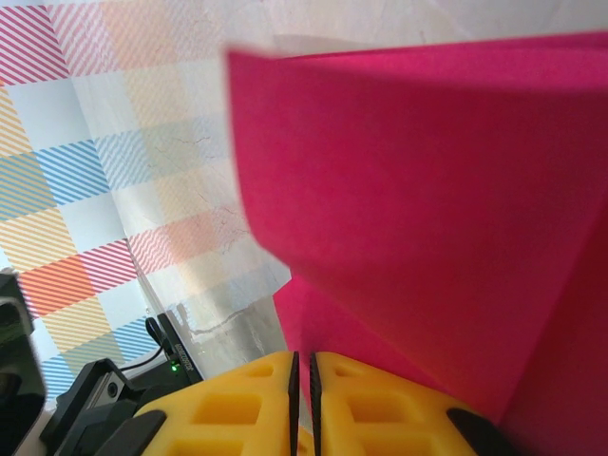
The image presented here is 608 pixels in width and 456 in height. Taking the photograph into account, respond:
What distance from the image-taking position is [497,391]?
0.056 meters

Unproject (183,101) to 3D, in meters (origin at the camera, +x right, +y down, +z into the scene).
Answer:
(-0.042, -0.047, 0.135)

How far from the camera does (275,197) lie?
0.092 m

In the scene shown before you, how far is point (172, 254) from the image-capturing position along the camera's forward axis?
27.2cm

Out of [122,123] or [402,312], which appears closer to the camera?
[402,312]

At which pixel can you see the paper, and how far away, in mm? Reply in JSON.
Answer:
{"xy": [427, 190], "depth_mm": 54}

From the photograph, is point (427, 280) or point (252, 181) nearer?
point (427, 280)

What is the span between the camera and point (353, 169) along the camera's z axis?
0.065 m

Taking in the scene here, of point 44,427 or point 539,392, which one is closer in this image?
point 539,392

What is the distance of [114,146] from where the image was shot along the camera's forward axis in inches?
13.54

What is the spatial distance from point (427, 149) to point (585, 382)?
3.5cm

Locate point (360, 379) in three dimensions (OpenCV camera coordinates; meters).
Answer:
(0.012, 0.030, 0.074)

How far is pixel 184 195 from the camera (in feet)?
0.595

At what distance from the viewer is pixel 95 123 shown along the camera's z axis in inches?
16.61

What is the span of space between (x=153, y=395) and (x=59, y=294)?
56.1cm

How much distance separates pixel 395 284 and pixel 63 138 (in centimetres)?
60.6

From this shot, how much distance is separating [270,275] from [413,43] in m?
0.086

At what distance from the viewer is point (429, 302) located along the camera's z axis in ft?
0.200
